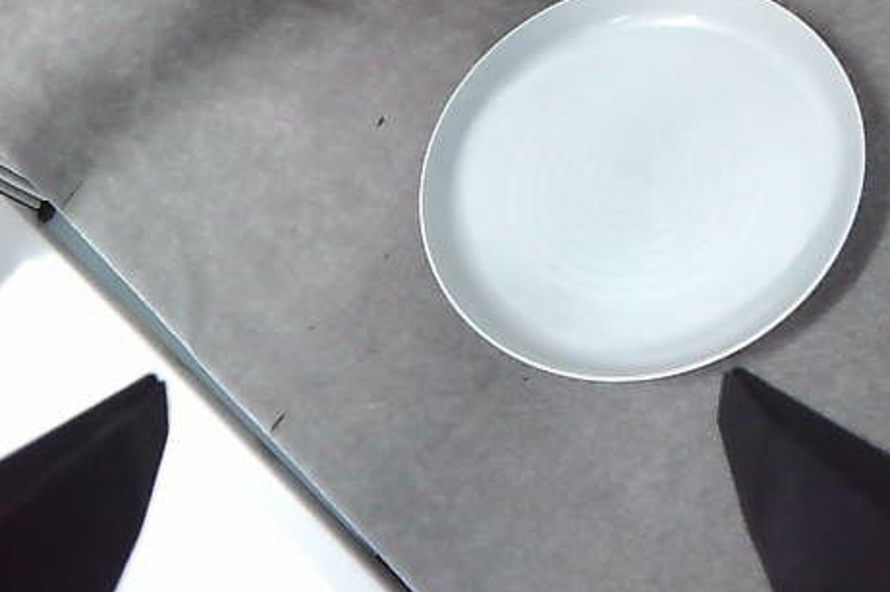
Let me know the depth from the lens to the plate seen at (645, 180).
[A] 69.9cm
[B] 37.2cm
[B]

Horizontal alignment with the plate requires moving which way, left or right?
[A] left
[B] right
[B]

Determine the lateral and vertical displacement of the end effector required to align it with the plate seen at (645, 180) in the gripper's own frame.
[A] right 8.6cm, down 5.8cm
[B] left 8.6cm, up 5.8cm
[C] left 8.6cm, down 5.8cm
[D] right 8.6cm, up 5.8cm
[A]

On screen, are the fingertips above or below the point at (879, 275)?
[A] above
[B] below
[B]

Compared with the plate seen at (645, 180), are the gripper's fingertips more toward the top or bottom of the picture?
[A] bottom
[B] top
[A]

